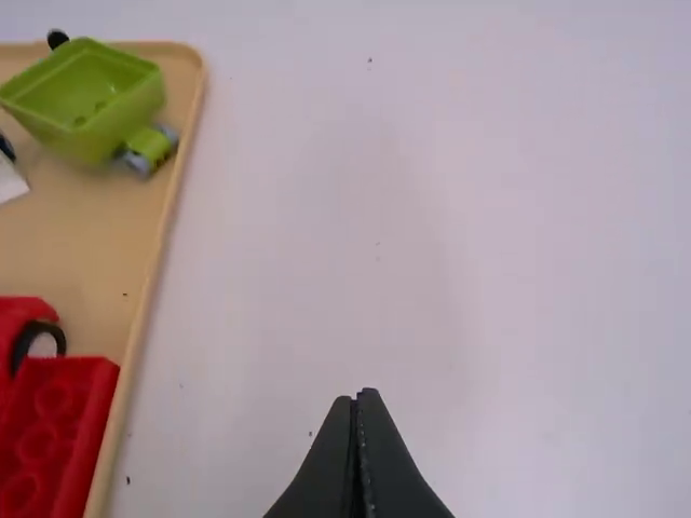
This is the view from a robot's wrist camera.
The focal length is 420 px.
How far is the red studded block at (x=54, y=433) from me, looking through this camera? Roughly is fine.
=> 16 centimetres.
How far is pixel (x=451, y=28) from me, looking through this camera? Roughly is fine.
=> 34 centimetres.
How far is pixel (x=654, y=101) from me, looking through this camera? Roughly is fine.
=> 29 centimetres.
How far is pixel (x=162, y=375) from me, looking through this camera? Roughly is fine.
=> 19 centimetres.
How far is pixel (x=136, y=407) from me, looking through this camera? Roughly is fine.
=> 18 centimetres.
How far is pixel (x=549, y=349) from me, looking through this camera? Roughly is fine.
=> 20 centimetres.
